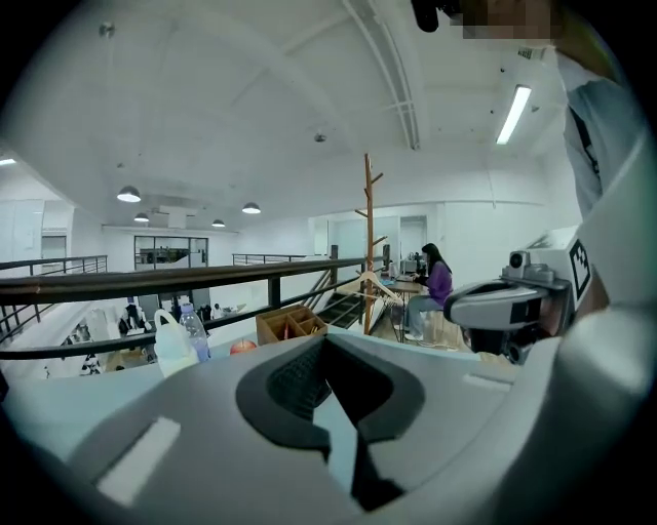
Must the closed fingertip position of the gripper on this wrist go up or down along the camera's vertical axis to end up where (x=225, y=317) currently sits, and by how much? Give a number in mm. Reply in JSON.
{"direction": "down", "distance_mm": 205}

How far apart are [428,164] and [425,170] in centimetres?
17.4

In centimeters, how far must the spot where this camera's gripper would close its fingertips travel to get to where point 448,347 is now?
228.9

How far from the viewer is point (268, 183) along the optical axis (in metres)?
4.819

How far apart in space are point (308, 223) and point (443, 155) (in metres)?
4.086

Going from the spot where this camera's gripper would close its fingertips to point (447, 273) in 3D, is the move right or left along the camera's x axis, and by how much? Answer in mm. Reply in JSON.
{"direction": "right", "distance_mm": 1432}

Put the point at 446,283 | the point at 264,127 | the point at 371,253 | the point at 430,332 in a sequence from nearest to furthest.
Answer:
the point at 371,253 → the point at 446,283 → the point at 430,332 → the point at 264,127

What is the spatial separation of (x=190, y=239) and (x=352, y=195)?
6.421 metres

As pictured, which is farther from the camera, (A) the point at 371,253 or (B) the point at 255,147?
(B) the point at 255,147

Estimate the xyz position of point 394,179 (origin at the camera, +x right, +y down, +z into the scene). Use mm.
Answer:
(1624, -1844, 3199)

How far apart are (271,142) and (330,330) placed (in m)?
4.047

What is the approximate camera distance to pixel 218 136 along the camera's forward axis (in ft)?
7.979

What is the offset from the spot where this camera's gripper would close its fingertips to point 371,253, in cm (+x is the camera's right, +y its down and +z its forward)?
(28.0, -8.7, 83.0)

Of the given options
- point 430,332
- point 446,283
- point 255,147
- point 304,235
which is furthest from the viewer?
point 304,235

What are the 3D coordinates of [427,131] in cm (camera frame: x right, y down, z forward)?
(205.5, -255.5, 223.7)

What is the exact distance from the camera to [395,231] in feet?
16.766

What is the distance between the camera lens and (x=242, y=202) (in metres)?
5.682

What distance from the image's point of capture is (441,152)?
257.6 cm

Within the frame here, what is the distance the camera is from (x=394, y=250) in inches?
203.99

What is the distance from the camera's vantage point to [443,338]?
1.642m

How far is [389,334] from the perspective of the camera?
2.129m

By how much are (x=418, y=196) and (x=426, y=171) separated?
62.9 cm

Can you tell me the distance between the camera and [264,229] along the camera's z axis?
546.1 centimetres

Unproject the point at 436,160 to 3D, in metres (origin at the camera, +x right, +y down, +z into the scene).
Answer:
(2.505, -2.214, 2.678)

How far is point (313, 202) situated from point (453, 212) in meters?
3.519

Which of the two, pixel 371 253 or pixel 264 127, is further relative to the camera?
pixel 264 127

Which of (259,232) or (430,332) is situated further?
(259,232)
